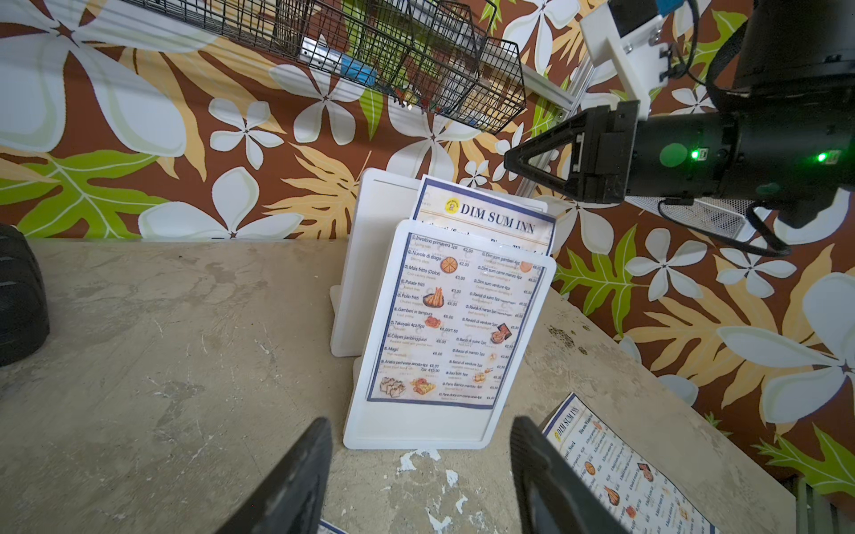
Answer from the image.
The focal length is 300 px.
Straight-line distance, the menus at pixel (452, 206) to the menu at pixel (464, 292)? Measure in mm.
Straight line: 74 millimetres.
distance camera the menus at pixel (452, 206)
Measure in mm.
258 millimetres, roughly.
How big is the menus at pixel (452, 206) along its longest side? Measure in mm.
Around 132 millimetres long.
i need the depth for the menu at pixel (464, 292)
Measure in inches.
Maybe 10.8 inches.
